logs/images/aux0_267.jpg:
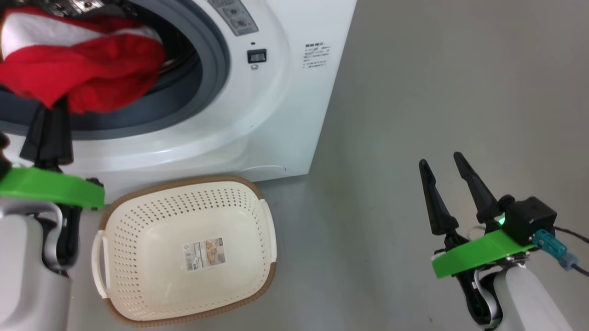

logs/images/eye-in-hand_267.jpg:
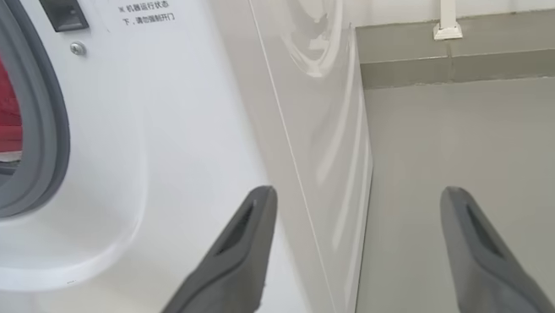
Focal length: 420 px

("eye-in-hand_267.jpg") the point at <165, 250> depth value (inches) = 13
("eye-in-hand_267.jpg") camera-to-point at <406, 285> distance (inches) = 22
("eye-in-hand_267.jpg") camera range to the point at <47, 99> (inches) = 12
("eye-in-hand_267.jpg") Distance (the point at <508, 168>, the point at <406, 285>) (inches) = 11
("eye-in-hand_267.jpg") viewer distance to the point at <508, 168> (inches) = 26
